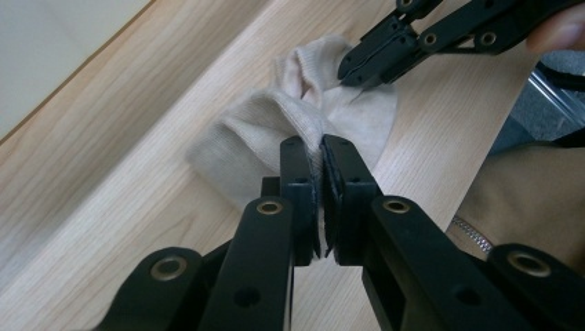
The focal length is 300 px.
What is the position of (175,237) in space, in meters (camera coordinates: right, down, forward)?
(-0.056, 0.036, 0.145)

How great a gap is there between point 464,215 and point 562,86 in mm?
1087

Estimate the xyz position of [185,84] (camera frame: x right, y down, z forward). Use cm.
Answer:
(-5.6, -4.2, 15.7)

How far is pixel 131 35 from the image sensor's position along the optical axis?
0.154 meters

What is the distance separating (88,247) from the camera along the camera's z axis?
5.36 inches

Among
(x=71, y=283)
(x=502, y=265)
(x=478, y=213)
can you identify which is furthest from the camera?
(x=478, y=213)

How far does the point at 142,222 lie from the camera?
0.143 metres

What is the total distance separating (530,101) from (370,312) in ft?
3.642

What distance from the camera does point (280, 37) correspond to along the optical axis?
17.3 cm

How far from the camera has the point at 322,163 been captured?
3.67 inches

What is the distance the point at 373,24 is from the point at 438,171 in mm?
102

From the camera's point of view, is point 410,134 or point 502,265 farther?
point 410,134

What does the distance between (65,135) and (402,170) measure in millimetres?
179

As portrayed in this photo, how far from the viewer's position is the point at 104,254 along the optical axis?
0.451 ft

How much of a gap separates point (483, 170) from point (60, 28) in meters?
0.266

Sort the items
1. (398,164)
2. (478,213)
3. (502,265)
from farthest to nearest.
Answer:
(478,213) → (398,164) → (502,265)

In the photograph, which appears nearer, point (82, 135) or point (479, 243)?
point (82, 135)

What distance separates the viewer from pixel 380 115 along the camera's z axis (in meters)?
0.168

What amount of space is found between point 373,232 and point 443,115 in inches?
6.09

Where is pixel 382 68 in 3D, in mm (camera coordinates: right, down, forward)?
(44, -47, 143)

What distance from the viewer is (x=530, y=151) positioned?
22.9 centimetres

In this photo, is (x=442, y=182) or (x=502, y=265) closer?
(x=502, y=265)

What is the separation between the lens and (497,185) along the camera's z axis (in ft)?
0.709
